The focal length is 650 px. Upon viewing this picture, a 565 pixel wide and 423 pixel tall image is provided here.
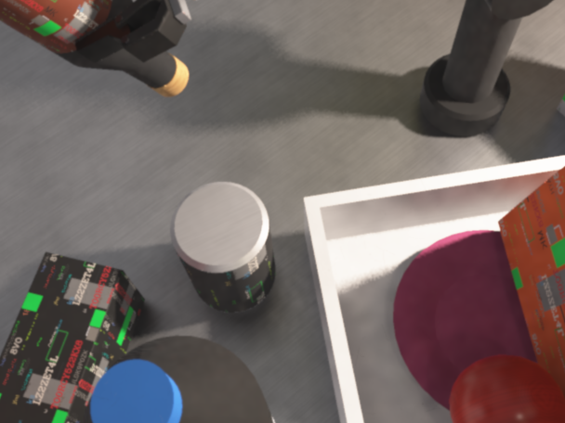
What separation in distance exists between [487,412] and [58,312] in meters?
0.315

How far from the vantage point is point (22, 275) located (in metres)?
0.588

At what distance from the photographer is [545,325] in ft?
1.611

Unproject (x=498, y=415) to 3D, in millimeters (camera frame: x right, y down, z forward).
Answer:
(141, 133, 433)

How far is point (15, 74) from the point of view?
686mm

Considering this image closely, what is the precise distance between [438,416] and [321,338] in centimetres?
11.0

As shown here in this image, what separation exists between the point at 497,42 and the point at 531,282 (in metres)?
0.193

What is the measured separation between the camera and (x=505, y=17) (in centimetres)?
48.2

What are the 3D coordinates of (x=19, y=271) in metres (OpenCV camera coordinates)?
(-0.240, 0.055, 0.589)

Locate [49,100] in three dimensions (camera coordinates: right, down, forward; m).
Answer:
(-0.244, -0.116, 0.670)

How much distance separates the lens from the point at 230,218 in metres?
0.482

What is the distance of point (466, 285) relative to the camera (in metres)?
0.560

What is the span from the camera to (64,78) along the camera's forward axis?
2.235 ft

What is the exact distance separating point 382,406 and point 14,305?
0.330m

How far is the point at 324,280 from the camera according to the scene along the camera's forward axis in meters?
0.495

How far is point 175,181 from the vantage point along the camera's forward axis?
0.623 meters

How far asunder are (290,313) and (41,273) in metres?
0.208
